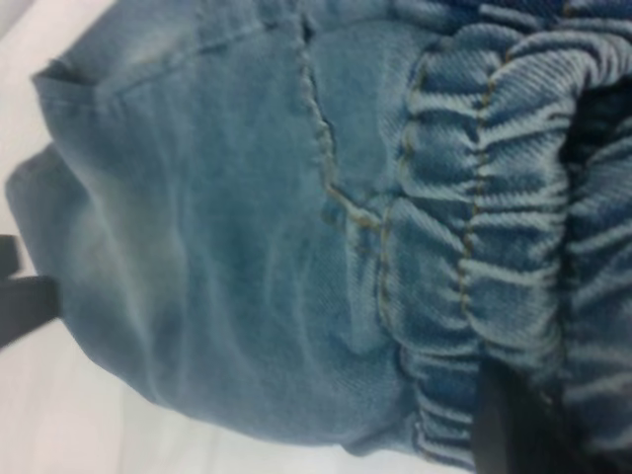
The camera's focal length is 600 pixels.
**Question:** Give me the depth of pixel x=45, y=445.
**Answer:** About 577 mm

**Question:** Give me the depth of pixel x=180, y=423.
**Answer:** About 351 mm

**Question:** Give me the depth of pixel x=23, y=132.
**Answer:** About 612 mm

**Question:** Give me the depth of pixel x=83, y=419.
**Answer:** About 487 mm

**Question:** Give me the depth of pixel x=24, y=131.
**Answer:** About 612 mm

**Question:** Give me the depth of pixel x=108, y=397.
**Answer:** About 442 mm

